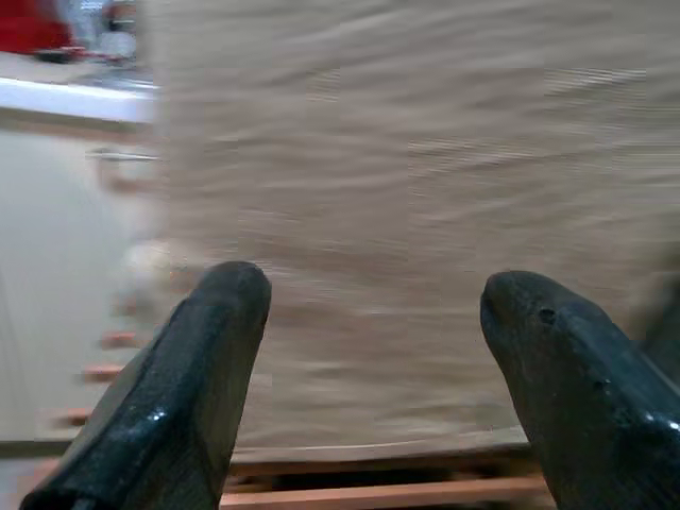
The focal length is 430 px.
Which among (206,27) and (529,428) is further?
(206,27)

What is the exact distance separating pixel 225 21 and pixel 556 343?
19.0 centimetres

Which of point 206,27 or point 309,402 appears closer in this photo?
point 206,27

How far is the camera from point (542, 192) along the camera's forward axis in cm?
21.8

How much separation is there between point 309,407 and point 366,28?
212 millimetres

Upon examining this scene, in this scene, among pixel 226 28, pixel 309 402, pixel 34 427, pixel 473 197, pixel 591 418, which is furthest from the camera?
pixel 34 427

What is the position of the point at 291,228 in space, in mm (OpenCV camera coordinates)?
(-25, -14, 218)

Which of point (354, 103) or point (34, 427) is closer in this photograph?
point (354, 103)

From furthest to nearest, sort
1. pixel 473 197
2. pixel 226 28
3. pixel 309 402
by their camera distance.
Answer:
1. pixel 309 402
2. pixel 473 197
3. pixel 226 28

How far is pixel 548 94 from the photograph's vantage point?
7.82 inches

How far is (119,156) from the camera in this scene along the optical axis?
0.66 meters

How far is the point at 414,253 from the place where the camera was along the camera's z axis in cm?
22.6

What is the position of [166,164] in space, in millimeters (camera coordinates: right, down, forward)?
(-88, -47, 210)

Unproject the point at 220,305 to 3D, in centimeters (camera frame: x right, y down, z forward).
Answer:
(-2.1, 0.8, 7.3)

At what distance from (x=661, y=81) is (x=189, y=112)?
0.23 m

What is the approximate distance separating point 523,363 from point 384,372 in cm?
18.2

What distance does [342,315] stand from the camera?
23.8 cm

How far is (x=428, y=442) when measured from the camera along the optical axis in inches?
11.25

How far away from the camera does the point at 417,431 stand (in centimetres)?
28.1

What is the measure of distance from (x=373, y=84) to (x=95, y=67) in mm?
977

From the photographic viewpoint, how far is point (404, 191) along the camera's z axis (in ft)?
0.70

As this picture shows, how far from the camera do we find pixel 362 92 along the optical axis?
194 mm

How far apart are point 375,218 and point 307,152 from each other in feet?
0.16
